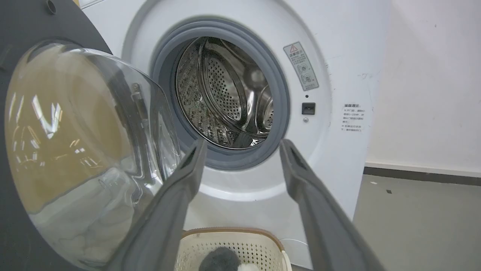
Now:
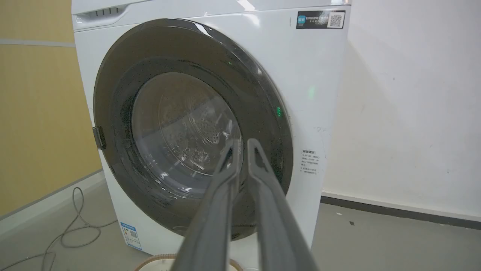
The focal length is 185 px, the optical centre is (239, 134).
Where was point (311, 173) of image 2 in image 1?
[355, 130]
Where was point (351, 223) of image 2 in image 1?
[389, 191]
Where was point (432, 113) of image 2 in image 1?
[480, 63]
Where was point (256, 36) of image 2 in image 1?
out of view
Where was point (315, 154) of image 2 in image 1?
[360, 108]
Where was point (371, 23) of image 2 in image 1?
out of view
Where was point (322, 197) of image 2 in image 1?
hidden
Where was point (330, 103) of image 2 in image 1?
[378, 42]
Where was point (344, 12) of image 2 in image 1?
out of view
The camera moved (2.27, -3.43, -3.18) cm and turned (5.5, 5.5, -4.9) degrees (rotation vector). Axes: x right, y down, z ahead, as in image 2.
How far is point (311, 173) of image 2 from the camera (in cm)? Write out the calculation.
Same point in image 1: (355, 130)
Lens distortion: small
Corrected for the turn = (355, 130) rotated by (-5.5, -5.5, 4.9) degrees = (331, 156)
Disparity in x = 331 - 311 = 20 px
Pixels from centre = 331 - 239 = 92 px
Depth = (focal length * move right - pixels from centre * move ahead) / disparity = (185 * 2.27 - 92 * (-3.18)) / 20 = (419.95 - (-292.56)) / 20 = 712.51 / 20 = 35.6 cm
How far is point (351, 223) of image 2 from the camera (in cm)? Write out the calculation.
Same point in image 1: (389, 191)
Lens distortion: small
Corrected for the turn = (389, 191) rotated by (-5.5, -5.5, 4.9) degrees = (361, 218)
Disparity in x = 361 - 351 = 10 px
Pixels from centre = 361 - 239 = 122 px
Depth = (focal length * move right - pixels from centre * move ahead) / disparity = (185 * 2.27 - 122 * (-3.18)) / 10 = (419.95 - (-387.96)) / 10 = 807.91 / 10 = 80.8 cm
